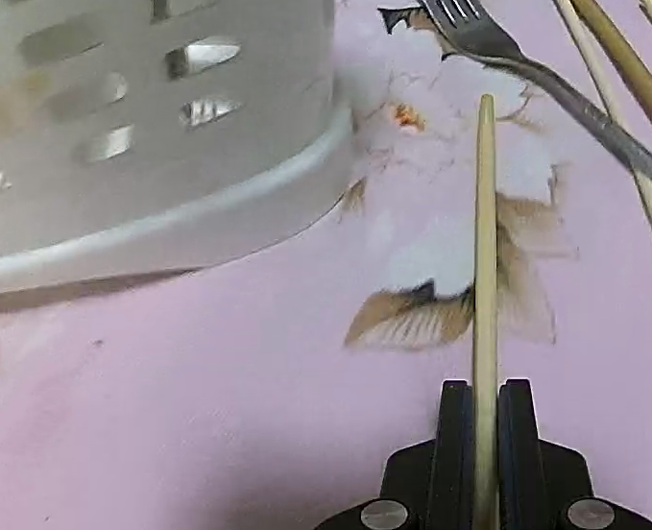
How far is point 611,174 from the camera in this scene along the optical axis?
0.164 meters

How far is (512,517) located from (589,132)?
5.39 inches

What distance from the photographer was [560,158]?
0.548 feet

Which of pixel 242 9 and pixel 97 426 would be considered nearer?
pixel 242 9

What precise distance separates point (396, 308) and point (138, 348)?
66 mm

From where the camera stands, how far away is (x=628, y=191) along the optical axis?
16.0 centimetres

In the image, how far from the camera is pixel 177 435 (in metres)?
0.132

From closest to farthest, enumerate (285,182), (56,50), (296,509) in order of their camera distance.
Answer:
(56,50) → (296,509) → (285,182)

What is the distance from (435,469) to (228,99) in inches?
3.17

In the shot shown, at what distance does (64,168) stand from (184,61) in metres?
0.035

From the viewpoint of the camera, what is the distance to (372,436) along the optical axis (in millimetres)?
129

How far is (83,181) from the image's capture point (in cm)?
11.9

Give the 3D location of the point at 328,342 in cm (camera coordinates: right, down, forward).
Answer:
(0.0, 1.8, 14.1)

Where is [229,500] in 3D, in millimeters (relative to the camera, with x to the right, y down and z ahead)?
(-24, 52, 124)

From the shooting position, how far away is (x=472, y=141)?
169 mm

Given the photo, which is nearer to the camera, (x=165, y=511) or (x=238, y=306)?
(x=165, y=511)

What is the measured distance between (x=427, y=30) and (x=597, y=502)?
0.170 m

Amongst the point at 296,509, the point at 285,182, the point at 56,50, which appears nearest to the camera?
the point at 56,50

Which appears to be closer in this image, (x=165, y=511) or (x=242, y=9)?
(x=242, y=9)

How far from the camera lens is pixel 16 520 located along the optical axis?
4.82 inches

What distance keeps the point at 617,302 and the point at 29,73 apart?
14.7 centimetres

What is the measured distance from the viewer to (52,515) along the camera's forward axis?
123 millimetres

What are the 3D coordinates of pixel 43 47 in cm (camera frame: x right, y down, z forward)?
(-5.1, -3.6, 8.9)
